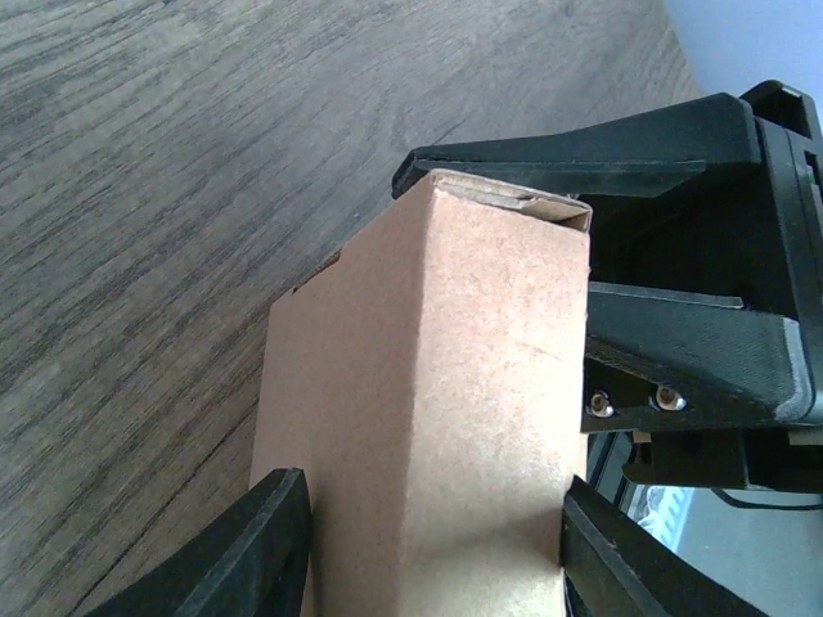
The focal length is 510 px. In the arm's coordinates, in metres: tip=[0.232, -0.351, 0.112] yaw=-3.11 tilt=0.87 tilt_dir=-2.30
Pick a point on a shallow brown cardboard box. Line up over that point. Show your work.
Shallow brown cardboard box: at (421, 391)
Spot straight below the gripper: (419, 496)
Error right in the picture: about -0.016 m
Error up in the picture: about 0.020 m
Picture right, in the arm's axes = (cos(yaw), sin(yaw)) = (cos(-3.11), sin(-3.11)) = (-1.000, -0.032)
Picture up, in the arm's axes = (-sin(yaw), cos(yaw)) = (0.032, -1.000)
Move = error right * picture right + error up * picture up = -0.016 * (-1.000, -0.032) + 0.020 * (0.032, -1.000) = (0.017, -0.019) m
New position = tip + move = (0.232, -0.351) + (0.017, -0.019) = (0.249, -0.370) m
Distance to move = sqrt(0.017^2 + (-0.019)^2) = 0.025 m
Lined up before moving (within 0.02 m)? 0.025 >= 0.02, so no
